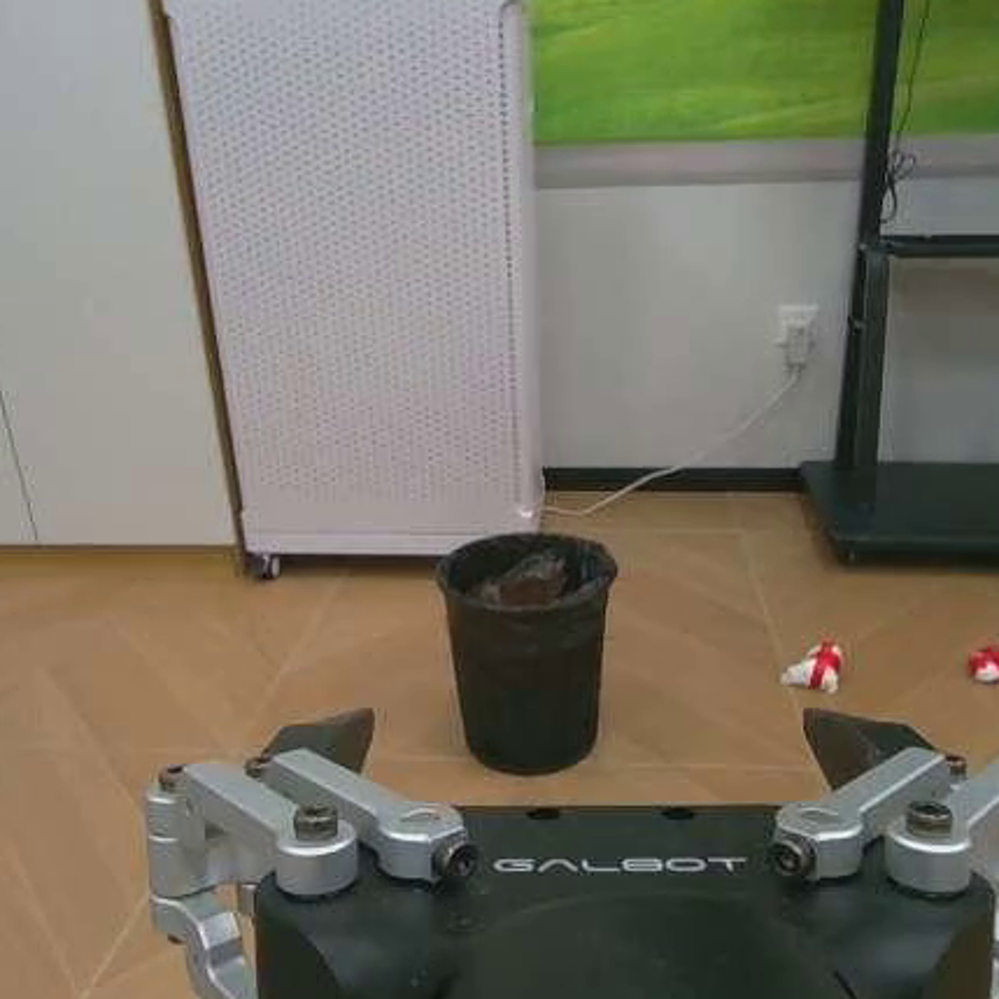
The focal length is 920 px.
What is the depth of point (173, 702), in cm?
144.2
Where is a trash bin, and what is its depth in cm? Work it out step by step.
Position in the image: (529, 650)
Edge pixels: (526, 532), (526, 774)
Apparent size = 774 - 532 = 242 px
True size: about 32.6 cm
Distance = focal length * true size / apparent size = 920 * 32.6 / 242 = 123.9 cm
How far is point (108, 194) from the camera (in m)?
1.522
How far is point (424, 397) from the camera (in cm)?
163.0
